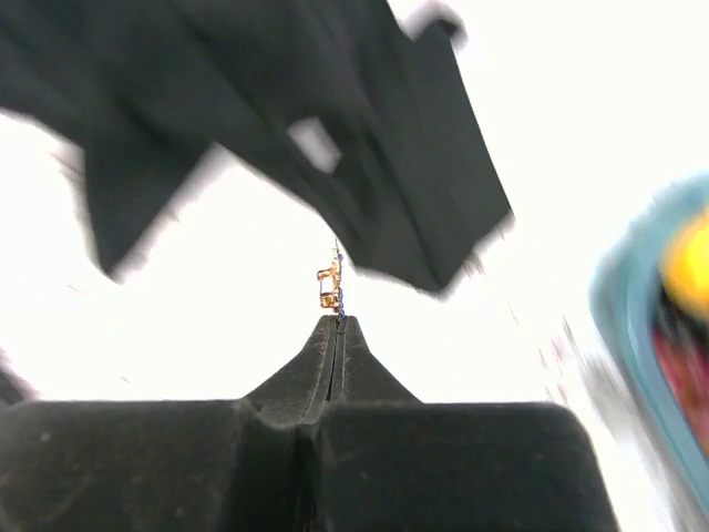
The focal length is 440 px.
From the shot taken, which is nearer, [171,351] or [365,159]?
[365,159]

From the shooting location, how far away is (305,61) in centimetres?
21.9

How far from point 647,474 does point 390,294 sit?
25.4 cm

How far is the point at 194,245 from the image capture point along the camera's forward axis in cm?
29.4

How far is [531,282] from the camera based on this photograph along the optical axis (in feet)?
1.03

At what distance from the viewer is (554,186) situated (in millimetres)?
308

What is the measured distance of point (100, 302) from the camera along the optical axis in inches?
11.55

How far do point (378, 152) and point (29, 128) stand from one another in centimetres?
22.6

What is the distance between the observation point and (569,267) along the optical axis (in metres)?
0.32

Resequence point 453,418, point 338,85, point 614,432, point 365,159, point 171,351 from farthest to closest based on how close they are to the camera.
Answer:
point 614,432 > point 171,351 > point 365,159 > point 338,85 > point 453,418

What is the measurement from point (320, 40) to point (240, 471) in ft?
0.76

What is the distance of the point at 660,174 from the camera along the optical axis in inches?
12.33

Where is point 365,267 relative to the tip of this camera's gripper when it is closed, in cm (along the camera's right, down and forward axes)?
(1.1, -2.0, 15.4)

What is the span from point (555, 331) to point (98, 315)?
326 millimetres

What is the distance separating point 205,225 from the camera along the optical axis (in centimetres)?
29.3

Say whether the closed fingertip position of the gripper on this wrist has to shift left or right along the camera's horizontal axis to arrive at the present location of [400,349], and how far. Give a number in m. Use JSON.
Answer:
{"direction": "right", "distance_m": 0.037}

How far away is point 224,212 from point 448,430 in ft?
0.93

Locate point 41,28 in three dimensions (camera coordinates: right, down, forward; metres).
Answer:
(-0.158, -0.120, 0.215)

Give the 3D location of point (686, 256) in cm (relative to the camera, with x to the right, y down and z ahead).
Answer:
(19.6, -0.7, 25.7)

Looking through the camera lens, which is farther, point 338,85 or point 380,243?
point 380,243

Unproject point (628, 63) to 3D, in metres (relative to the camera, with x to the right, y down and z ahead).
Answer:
(0.191, -0.144, 0.302)

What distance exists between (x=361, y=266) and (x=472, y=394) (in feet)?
0.41

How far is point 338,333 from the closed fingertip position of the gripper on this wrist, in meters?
0.02

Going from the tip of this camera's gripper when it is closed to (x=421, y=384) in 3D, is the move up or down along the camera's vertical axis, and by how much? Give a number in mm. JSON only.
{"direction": "down", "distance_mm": 65}

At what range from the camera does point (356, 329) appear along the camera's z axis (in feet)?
0.42

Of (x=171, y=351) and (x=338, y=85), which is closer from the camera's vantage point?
(x=338, y=85)

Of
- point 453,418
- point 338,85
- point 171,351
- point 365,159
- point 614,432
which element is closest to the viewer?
point 453,418
